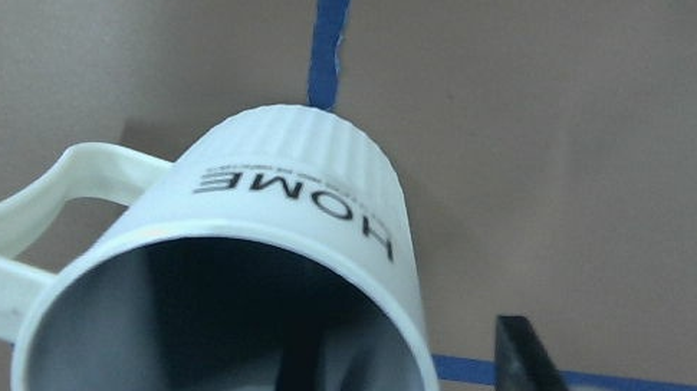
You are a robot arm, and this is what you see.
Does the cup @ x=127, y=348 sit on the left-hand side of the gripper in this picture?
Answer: Yep.
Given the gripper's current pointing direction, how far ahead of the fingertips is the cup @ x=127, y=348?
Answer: About 0.007 metres.
